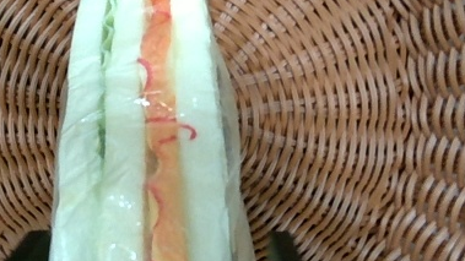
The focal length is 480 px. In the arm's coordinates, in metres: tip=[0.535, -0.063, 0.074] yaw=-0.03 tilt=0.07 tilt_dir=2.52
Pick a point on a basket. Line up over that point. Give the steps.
Basket: at (387, 27)
Going straight down, the gripper lands at: (163, 248)
Error right in the picture: about 0.093 m
Error up in the picture: about 0.075 m
Picture right, in the arm's axes = (cos(yaw), sin(yaw)) = (cos(-0.03), sin(-0.03)) = (1.000, -0.030)
Picture up, in the arm's axes = (-sin(yaw), cos(yaw)) = (0.030, 1.000)
Move = error right * picture right + error up * picture up = 0.093 * (1.000, -0.030) + 0.075 * (0.030, 1.000) = (0.095, 0.072) m
Target = tip + move = (0.535, -0.063) + (0.095, 0.072) = (0.630, 0.009) m
Distance to move = sqrt(0.095^2 + 0.072^2) = 0.119 m
Lined up already (within 0.02 m)? 0.119 >= 0.02, so no
